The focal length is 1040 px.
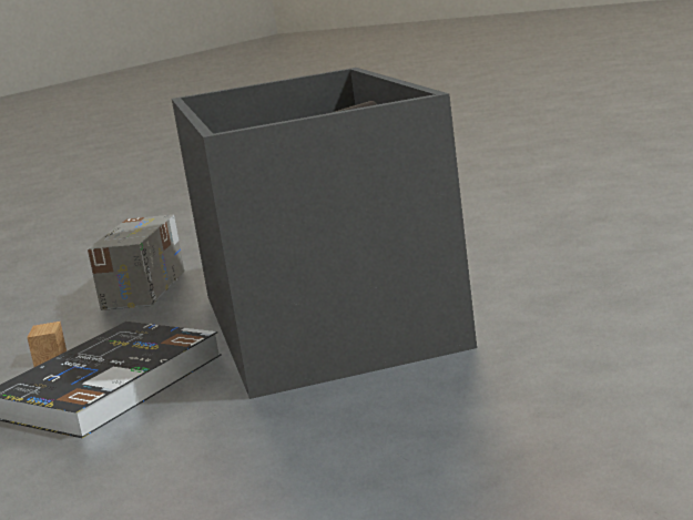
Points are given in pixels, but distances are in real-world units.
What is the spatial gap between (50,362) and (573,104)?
1322mm

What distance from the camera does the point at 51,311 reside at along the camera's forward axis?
1.174 meters

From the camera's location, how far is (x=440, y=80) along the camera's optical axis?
2596mm

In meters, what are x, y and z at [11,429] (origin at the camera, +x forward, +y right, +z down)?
(0.866, -0.280, 0.142)

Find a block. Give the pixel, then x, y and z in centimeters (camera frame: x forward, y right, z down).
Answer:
(46,342), at (99.8, -28.9, 7.9)

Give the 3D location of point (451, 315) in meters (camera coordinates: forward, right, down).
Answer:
(0.885, 0.089, 0.047)

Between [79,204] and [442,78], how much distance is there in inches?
46.80

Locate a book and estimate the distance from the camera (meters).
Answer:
(101, 378), 0.885 meters

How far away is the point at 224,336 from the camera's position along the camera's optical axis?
1.006m

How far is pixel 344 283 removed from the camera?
0.854m

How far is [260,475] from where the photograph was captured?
73.0 cm

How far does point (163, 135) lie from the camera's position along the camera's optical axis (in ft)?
7.712

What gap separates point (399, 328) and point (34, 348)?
14.44 inches

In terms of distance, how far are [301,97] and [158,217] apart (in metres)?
0.246

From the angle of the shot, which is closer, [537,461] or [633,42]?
[537,461]

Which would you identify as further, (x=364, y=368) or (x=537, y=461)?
(x=364, y=368)

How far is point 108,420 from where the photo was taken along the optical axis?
0.854 meters

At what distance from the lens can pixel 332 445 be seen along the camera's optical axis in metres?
0.759

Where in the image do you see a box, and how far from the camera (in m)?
[136, 262], 1.126 m
